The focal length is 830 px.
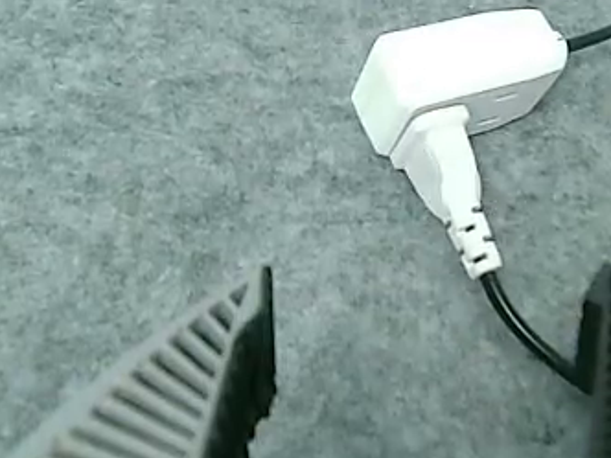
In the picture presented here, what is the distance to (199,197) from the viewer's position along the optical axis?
0.185 m

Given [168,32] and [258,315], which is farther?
[168,32]

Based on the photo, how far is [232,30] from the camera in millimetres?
205

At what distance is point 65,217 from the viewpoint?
7.11 inches

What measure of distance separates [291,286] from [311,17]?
7.2 cm

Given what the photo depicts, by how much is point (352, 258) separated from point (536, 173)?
48 millimetres

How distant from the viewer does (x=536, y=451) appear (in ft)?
0.564

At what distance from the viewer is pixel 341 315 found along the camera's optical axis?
17.8 centimetres

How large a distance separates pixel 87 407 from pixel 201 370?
0.014 m

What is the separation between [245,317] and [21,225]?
0.083 m

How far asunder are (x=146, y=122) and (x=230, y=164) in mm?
22

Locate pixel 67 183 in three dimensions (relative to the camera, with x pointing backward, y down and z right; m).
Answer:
(-0.184, -0.010, -0.051)

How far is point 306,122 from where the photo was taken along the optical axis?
19.5 centimetres

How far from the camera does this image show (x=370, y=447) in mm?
169

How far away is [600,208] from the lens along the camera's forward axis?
0.190 metres

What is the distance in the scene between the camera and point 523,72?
179 millimetres

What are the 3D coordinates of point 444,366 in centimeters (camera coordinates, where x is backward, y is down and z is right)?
(-17.6, 2.8, 2.9)

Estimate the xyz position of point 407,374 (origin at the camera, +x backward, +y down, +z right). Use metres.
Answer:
(-0.175, 0.030, 0.021)

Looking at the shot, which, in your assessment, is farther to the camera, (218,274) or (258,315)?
(218,274)

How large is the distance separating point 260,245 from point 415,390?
0.144ft
